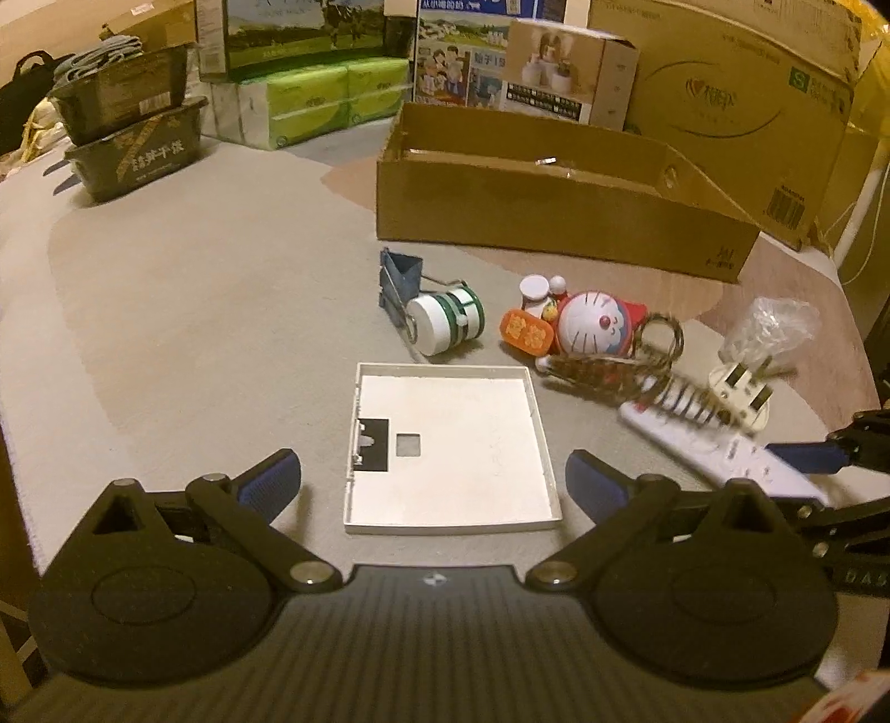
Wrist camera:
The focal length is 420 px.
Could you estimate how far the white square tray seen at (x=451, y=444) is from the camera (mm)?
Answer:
It's about 186mm away.
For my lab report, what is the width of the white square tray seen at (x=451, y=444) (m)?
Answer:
Just about 0.090m.
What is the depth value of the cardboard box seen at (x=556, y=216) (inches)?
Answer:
Looks like 11.3in.
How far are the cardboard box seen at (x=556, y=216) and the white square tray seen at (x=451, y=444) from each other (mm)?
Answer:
Somewhere around 193mm.
